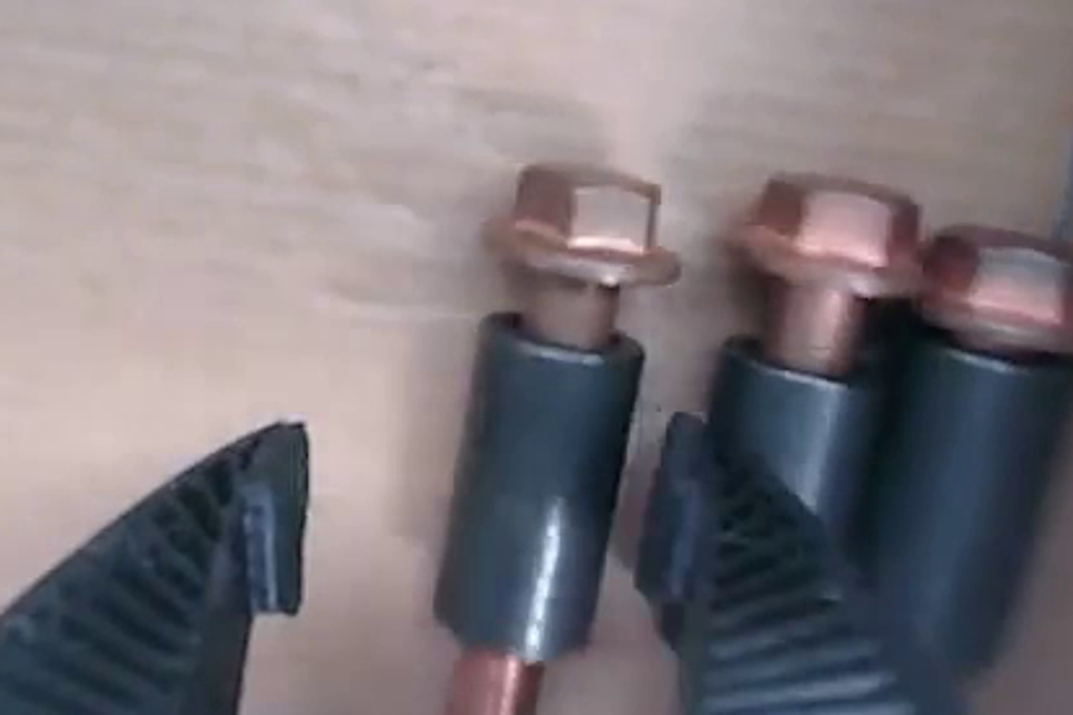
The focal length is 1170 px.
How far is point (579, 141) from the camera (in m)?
0.134
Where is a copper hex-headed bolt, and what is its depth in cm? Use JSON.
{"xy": [835, 239], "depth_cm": 11.9}
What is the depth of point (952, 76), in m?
0.130
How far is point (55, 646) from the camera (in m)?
0.092
